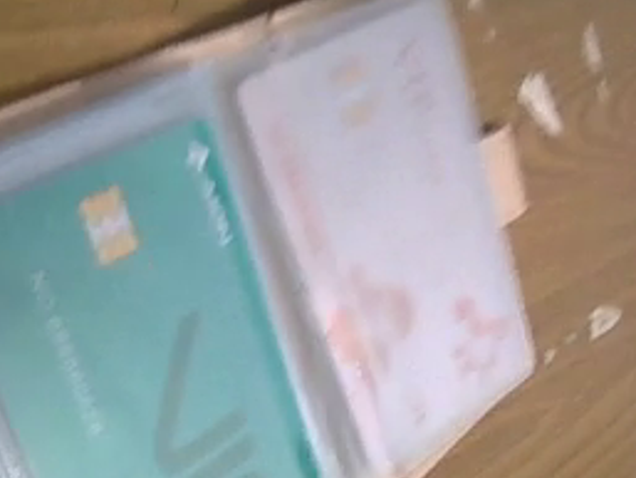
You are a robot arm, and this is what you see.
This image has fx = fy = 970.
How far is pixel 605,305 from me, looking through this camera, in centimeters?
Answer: 29.4 centimeters
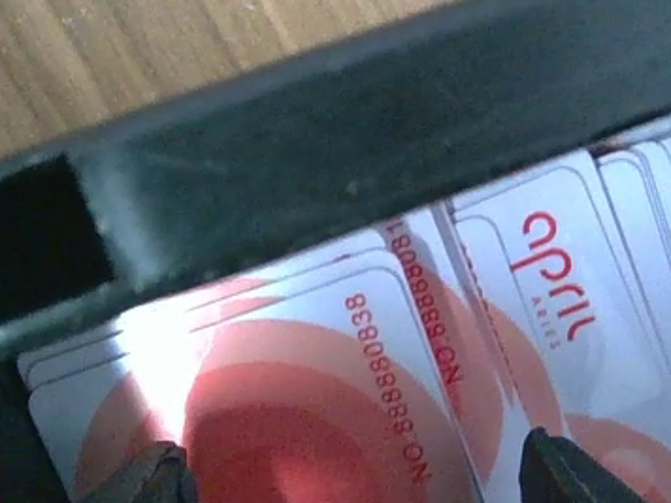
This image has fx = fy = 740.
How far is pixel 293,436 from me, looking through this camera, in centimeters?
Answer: 10.1 centimeters
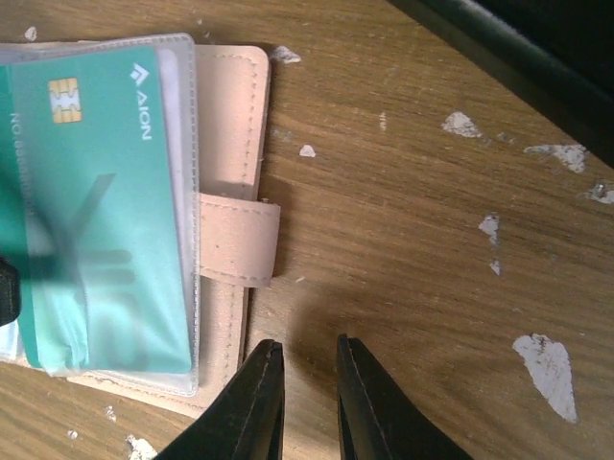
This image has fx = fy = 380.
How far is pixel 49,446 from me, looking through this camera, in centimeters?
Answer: 12.6 centimeters
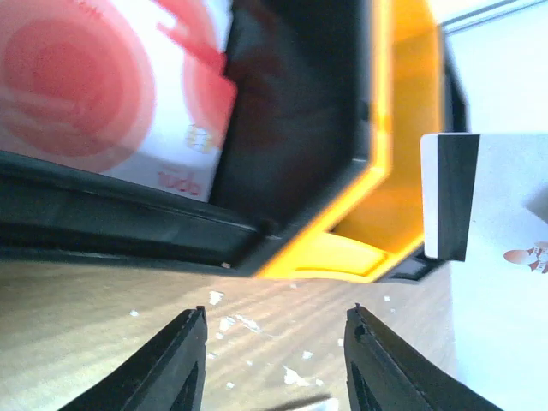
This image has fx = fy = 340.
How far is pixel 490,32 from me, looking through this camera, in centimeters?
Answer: 62.6 centimeters
